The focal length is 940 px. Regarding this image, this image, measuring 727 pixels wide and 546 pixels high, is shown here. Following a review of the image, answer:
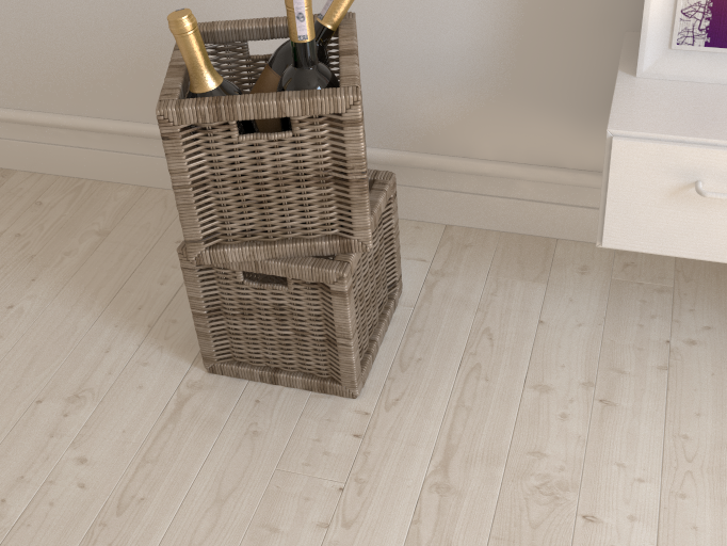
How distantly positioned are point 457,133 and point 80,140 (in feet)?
2.79

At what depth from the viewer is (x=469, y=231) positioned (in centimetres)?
187

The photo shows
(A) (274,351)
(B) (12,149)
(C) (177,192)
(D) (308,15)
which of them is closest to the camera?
(D) (308,15)

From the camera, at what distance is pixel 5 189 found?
2.11 m

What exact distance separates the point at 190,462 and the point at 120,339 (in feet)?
1.08

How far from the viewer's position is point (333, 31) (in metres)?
1.41

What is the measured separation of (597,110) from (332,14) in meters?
0.54

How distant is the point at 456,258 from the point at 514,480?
528 millimetres

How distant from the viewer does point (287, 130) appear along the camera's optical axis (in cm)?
132

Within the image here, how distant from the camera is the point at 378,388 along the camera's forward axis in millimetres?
1564

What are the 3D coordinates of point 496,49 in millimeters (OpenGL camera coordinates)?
(235, 395, -1634)

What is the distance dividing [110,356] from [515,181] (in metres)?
0.81

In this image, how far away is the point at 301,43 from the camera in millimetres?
1251

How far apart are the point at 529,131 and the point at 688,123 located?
1.47ft

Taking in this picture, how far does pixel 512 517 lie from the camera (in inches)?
53.3

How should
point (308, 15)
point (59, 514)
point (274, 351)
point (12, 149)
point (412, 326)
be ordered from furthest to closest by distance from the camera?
point (12, 149)
point (412, 326)
point (274, 351)
point (59, 514)
point (308, 15)

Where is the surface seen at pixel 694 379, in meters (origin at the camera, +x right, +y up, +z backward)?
(0.54, -0.17, -1.53)

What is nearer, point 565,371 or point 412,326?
point 565,371

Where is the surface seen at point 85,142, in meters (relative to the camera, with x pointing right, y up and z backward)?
(-0.61, 0.29, -2.06)

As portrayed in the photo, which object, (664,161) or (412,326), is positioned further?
(412,326)

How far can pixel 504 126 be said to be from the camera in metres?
1.73

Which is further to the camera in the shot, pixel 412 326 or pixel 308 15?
pixel 412 326

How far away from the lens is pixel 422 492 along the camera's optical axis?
140 centimetres
